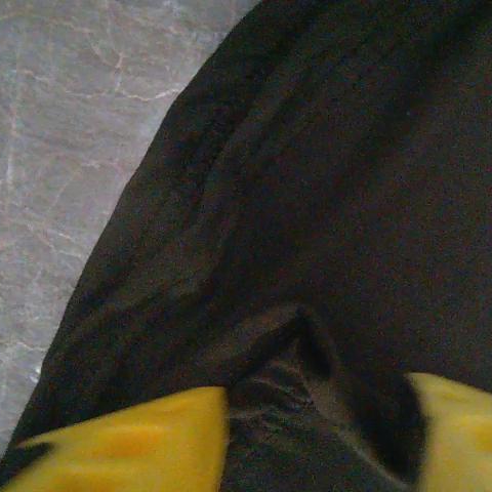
estimated depth of the black cloth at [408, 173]: 11.3 centimeters.
the black cloth left/right from fingers: Right 2.7 centimeters.
fingers-to-black cloth vertical offset, gripper frame: Up 4.1 centimeters.
